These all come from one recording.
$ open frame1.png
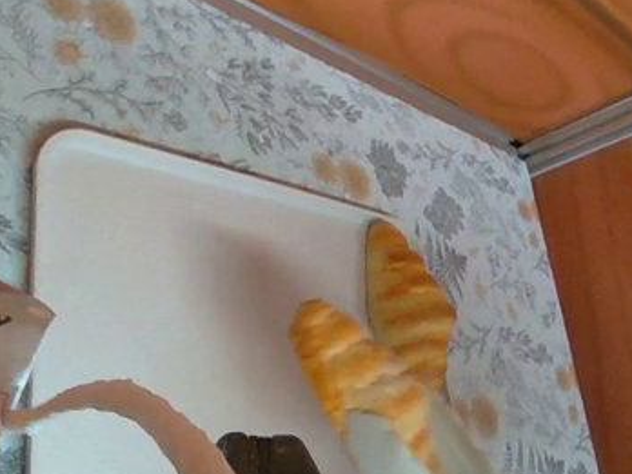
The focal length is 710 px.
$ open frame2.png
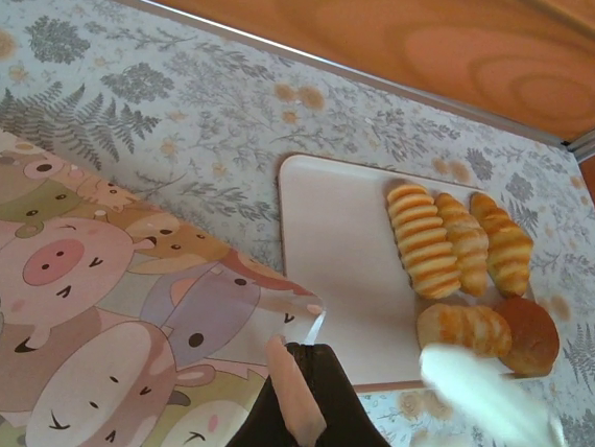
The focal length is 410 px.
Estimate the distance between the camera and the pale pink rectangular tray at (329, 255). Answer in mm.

Roughly 459 millimetres.

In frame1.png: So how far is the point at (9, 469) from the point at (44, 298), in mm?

About 94 millimetres, straight-line.

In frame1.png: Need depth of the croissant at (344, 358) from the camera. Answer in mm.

About 400 millimetres.

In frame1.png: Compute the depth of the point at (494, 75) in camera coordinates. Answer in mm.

Depth: 837 millimetres.

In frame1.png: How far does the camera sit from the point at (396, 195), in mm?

Maybe 696 millimetres.

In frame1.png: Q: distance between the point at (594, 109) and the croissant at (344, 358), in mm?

663 millimetres

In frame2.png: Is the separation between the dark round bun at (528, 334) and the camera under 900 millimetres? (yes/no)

yes

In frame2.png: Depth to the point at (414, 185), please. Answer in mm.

The camera is 512 millimetres from the point at (414, 185).

